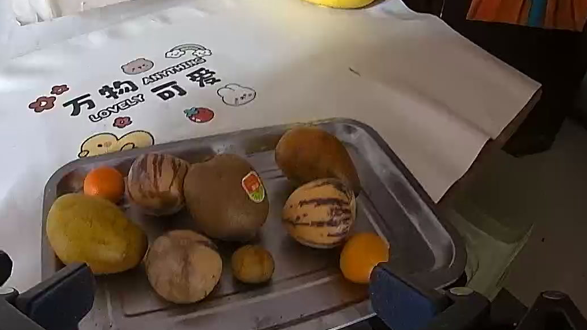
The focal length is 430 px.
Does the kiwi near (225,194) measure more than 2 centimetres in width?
yes

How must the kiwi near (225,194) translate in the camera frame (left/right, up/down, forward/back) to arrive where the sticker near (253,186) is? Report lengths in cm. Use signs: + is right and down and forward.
[2.0, -0.5, 0.5]

